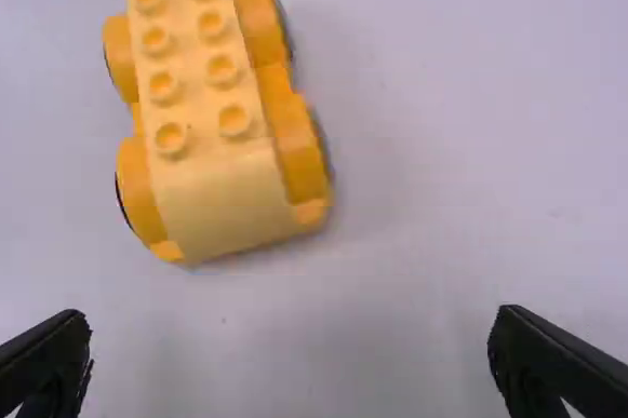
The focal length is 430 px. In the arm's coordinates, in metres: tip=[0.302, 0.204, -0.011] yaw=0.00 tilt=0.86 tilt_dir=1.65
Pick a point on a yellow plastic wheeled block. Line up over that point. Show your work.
Yellow plastic wheeled block: pixel (213, 119)
Going straight down, the gripper lands at: (302, 337)
Offset right in the image ≈ -0.017 m
Offset up in the image ≈ 0.048 m
Image right, in the arm's axes = (cos(yaw), sin(yaw)) = (cos(0.00), sin(0.00)) = (1.000, 0.000)
Image up, in the arm's axes = (-sin(yaw), cos(yaw)) = (0.000, 1.000)
Move = offset right × image right + offset up × image up = -0.017 × (1.000, 0.000) + 0.048 × (0.000, 1.000) = (-0.017, 0.048) m
Goal = tip + move = (0.302, 0.204) + (-0.017, 0.048) = (0.285, 0.252) m
Length of the move = √((-0.017)² + 0.048²) = 0.051 m
Lined up before the move (within 0.02 m)? 0.051 ≥ 0.02, so no
